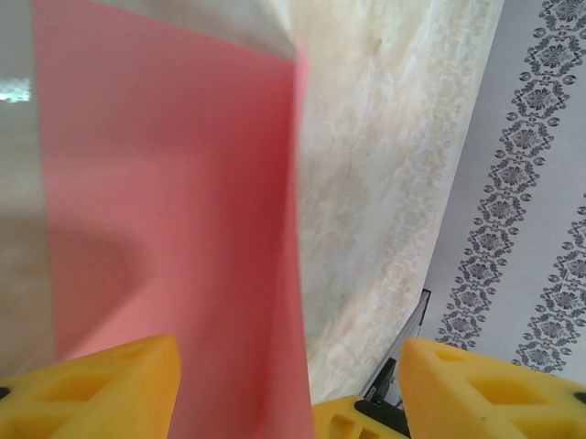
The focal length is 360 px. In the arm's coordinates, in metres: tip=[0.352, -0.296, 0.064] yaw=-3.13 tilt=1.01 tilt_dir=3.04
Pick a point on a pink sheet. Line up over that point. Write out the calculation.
Pink sheet: at (168, 123)
Going straight down, the gripper lands at: (167, 287)
Offset right in the image ≈ 0.012 m
Offset up in the image ≈ 0.050 m
Image right, in the arm's axes = (cos(yaw), sin(yaw)) = (cos(-3.13), sin(-3.13)) = (-1.000, -0.012)
Image up, in the arm's axes = (-sin(yaw), cos(yaw)) = (0.012, -1.000)
Move = offset right * image right + offset up * image up = 0.012 * (-1.000, -0.012) + 0.050 * (0.012, -1.000) = (-0.011, -0.050) m
Goal = tip + move = (0.352, -0.296) + (-0.011, -0.050) = (0.341, -0.346) m
Length of the move = sqrt((-0.011)^2 + (-0.050)^2) = 0.051 m
Lined up before the move (within 0.02 m)? 0.051 >= 0.02, so no
